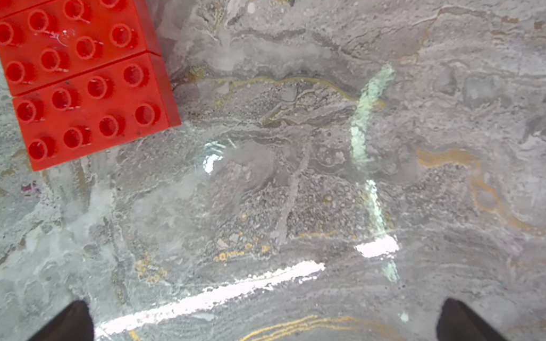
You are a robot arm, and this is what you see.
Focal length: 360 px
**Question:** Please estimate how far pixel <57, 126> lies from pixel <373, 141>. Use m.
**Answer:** Approximately 0.151 m.

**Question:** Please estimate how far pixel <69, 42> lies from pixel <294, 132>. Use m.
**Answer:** Approximately 0.113 m.

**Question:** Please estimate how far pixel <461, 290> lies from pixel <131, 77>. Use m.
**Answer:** Approximately 0.193 m.

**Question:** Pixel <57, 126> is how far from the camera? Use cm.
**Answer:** The depth is 15.2 cm.

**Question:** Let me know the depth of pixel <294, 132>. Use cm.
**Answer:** Pixel <294, 132> sits about 18.9 cm away.

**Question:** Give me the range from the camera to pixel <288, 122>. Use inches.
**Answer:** Its depth is about 7.4 in.

